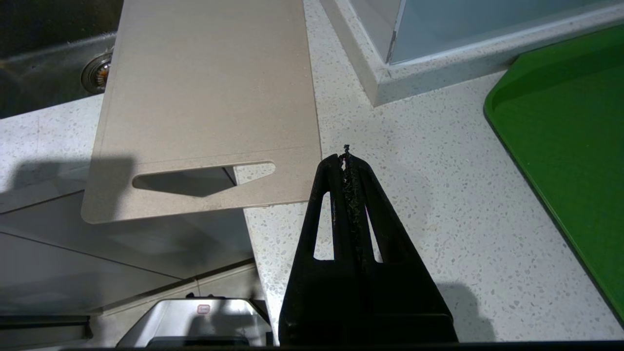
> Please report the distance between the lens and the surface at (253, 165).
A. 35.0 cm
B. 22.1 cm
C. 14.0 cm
A.
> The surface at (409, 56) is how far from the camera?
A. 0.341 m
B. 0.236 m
A.
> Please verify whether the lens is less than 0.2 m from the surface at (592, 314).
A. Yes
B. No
B.
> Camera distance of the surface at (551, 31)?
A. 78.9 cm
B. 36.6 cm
B.
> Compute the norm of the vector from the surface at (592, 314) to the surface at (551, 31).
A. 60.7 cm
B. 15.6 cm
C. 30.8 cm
C.
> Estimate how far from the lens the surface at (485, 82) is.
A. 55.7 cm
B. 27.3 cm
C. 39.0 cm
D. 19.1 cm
C.
